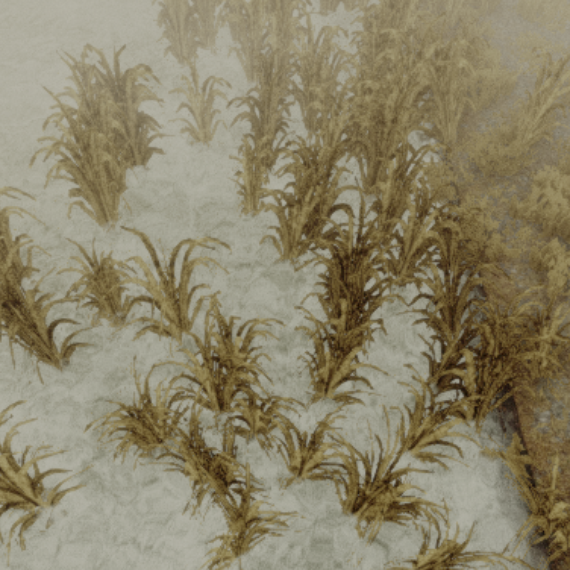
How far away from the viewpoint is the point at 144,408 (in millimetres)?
3988

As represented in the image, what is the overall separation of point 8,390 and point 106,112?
330 cm

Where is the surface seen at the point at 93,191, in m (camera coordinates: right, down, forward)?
(-2.31, -1.10, 6.01)

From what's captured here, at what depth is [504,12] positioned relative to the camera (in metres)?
10.5

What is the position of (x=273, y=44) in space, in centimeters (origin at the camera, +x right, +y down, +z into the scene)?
(-16, -363, 770)

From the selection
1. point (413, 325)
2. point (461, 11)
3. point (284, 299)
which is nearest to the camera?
point (413, 325)

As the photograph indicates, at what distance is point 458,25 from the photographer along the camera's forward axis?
33.1 ft

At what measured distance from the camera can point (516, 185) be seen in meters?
7.09

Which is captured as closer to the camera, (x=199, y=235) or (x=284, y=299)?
(x=284, y=299)

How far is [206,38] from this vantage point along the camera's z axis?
919cm

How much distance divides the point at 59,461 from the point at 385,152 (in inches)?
209

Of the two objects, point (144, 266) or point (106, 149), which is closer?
point (144, 266)

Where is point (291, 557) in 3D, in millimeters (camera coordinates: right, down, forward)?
(65, 2553, 4355)

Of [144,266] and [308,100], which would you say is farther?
[308,100]

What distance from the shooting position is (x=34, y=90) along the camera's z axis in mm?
8578

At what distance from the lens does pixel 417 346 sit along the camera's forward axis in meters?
5.82

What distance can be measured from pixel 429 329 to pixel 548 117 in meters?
4.24

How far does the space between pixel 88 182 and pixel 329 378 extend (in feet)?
12.0

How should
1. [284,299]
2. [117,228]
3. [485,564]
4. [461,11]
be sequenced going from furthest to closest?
[461,11] → [117,228] → [284,299] → [485,564]

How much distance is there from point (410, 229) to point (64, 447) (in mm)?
4365

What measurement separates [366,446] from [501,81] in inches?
250

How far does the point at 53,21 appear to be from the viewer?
9968mm

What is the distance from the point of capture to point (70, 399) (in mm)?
5216
